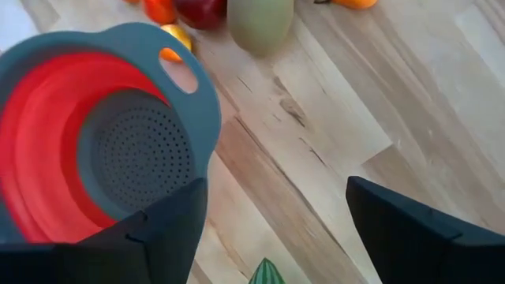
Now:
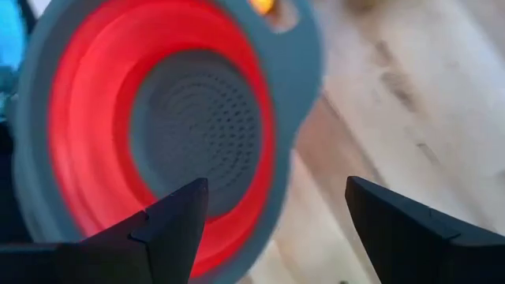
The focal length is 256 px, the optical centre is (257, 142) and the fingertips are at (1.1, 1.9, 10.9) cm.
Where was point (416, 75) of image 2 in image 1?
[300, 101]
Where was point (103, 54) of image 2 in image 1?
[42, 104]
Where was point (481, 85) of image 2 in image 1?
[343, 105]
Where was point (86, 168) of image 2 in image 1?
[39, 202]
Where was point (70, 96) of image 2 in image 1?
[14, 142]
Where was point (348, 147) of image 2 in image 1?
[261, 155]
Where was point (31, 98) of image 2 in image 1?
out of view
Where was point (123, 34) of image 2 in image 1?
[57, 87]
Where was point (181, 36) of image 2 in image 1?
[114, 82]
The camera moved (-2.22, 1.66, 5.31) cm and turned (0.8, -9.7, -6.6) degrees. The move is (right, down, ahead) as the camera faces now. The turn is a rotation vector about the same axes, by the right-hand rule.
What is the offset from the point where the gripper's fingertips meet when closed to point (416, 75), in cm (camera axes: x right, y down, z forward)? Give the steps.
In image 1: (300, 101)
Lens distortion: small
Without the rotation = (300, 101) rotated by (-0.8, 9.7, 6.6) degrees = (351, 111)
Disparity in x = 351 - 416 = -65 px
Pixels from centre = 351 - 257 = 94 px
Depth = (focal length * move right - pixels from centre * move ahead) / disparity = (256 * (-2.22) - 94 * 5.31) / (-65) = (-568.32 - 499.14) / (-65) = -1067.46 / (-65) = 16.4 cm
Right of the camera = (x - centre x) * depth / focal length = (416 - 257) * 16.4 / 256 = 10.2 cm
Down from the camera = (y - centre y) * depth / focal length = (75 - 142) * 16.4 / 256 = -4.3 cm
Offset = (right, down, depth) - fingertips = (10.2, -4.3, 16.4) - (1.1, 1.9, 10.9) = (9.1, -6.2, 5.5) cm
Between the fingers? no
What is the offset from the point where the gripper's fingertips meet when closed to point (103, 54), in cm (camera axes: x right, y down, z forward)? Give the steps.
In image 1: (42, 104)
Lens distortion: small
Without the rotation = (42, 104) rotated by (-0.8, 9.7, 6.6) degrees = (112, 92)
Disparity in y = 92 - 54 = 38 px
Pixels from centre = 92 - 142 = -50 px
Depth = (focal length * move down - pixels from centre * move ahead) / disparity = (256 * 1.66 - (-50) * 5.31) / 38 = (424.96 - (-265.5)) / 38 = 690.46 / 38 = 18.2 cm
Right of the camera ~ -11.1 cm
Down from the camera ~ -6.4 cm
Offset = (right, down, depth) - fingertips = (-11.1, -6.4, 18.2) - (1.1, 1.9, 10.9) = (-12.2, -8.3, 7.3) cm
Between the fingers? no
